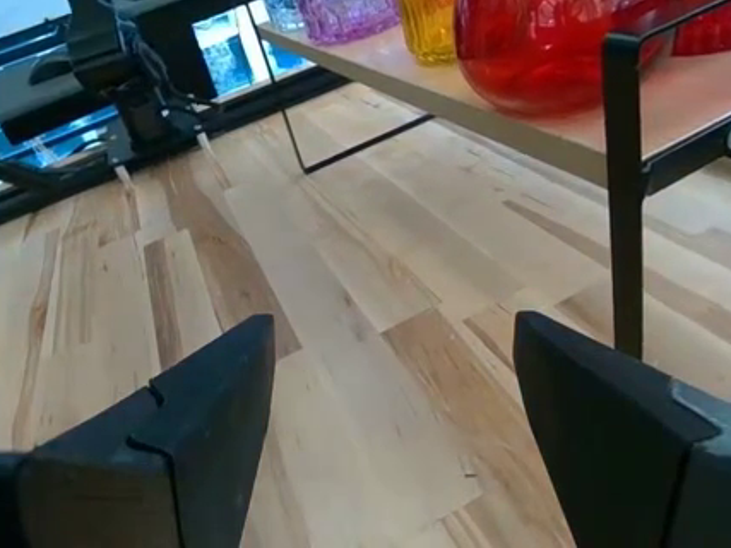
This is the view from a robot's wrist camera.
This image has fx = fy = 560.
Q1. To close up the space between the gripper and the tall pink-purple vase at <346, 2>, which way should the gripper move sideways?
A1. left

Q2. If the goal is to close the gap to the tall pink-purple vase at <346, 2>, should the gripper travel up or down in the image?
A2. up

